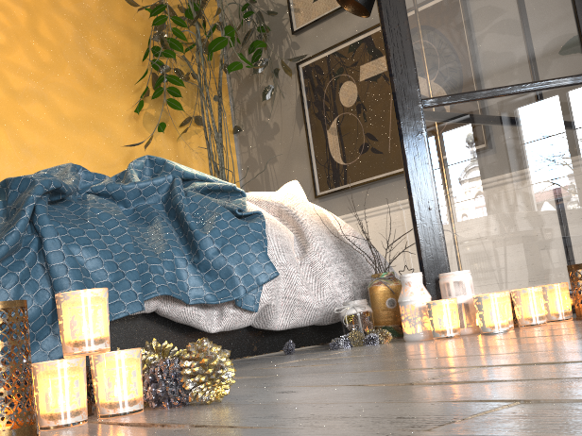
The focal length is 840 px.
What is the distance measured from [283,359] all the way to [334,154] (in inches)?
98.1

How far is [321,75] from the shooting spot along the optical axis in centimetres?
470

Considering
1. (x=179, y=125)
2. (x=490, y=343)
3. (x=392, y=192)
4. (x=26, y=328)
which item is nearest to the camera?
(x=26, y=328)

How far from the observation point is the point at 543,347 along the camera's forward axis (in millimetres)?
1468

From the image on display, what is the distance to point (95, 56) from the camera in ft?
15.9

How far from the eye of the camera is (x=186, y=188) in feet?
9.26

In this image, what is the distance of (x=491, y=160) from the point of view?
2.38m

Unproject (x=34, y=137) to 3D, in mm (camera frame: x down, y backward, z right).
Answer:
(-439, -4522, -1388)

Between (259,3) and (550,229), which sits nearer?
(550,229)

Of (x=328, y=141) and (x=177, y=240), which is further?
(x=328, y=141)

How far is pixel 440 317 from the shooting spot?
212 cm

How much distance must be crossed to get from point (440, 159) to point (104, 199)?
979 millimetres

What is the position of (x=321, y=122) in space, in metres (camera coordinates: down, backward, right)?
(-0.54, -4.72, 0.17)

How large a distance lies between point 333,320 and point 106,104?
8.98ft

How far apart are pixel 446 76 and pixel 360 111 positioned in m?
2.07

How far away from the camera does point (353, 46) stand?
177 inches

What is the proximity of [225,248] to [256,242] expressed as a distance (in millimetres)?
101

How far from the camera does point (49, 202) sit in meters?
2.30

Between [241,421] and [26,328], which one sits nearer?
[241,421]

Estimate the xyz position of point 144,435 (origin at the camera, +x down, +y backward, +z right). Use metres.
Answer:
(0.27, -1.06, -0.18)

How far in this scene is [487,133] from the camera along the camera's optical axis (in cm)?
239

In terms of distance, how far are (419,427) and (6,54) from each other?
4.18 meters

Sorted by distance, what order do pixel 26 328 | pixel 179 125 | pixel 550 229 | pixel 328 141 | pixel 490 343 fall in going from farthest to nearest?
pixel 179 125 → pixel 328 141 → pixel 550 229 → pixel 490 343 → pixel 26 328
